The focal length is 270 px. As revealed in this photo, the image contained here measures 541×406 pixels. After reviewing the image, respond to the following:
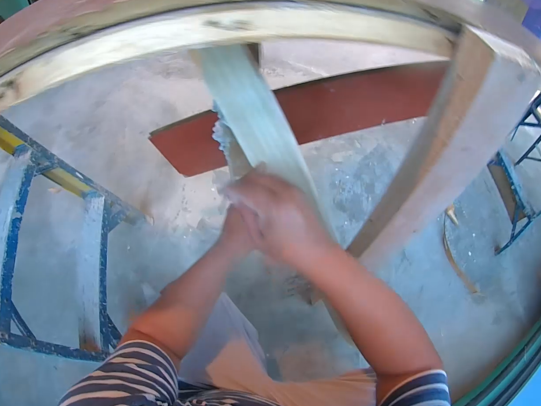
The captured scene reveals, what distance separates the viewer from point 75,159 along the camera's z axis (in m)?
1.100

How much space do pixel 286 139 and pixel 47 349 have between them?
0.609 meters

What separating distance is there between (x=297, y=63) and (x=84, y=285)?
5.258 feet

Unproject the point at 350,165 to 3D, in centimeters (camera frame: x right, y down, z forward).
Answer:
(35.6, -16.6, 116.1)

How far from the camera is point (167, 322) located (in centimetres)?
36.0

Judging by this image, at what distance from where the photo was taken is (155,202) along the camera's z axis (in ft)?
3.322

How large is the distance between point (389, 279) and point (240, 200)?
2.821 ft

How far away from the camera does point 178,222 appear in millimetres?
988

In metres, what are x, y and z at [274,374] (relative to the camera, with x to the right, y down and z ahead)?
(0.024, 0.531, 0.719)

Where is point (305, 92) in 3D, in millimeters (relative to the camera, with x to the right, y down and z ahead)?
(78, -239, 546)

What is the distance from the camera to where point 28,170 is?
427mm

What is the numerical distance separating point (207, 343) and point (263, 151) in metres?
0.423

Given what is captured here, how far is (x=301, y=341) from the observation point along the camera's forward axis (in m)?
0.788

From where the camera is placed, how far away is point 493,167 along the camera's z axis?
0.981 meters

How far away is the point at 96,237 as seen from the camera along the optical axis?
2.120ft

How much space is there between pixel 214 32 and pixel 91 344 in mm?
728

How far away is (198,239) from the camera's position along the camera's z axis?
0.977 metres
